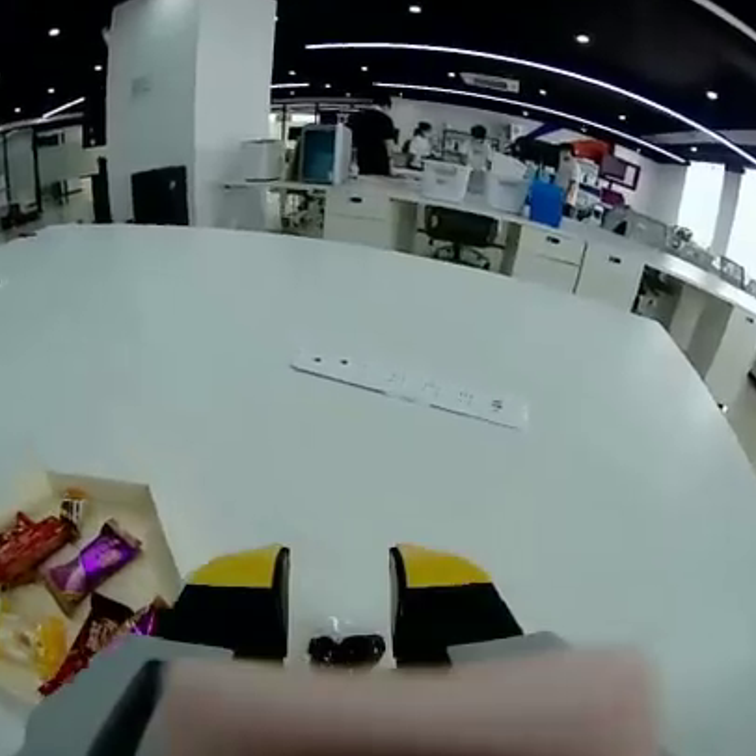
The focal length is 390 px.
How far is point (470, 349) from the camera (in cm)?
56.0
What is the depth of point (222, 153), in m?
2.608
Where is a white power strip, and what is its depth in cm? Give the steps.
Pixel: (419, 388)
Edges: (297, 357), (528, 416)
Size in the image = √((528 − 297)² + (416 − 357)²) = 238 px
Physical size ≈ 30.1 cm
Depth = focal length × physical size ÷ size in the image = 390 × 30.1 ÷ 238 = 49.3 cm
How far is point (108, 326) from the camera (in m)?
0.559
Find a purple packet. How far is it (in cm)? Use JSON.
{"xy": [71, 580], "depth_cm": 20.1}
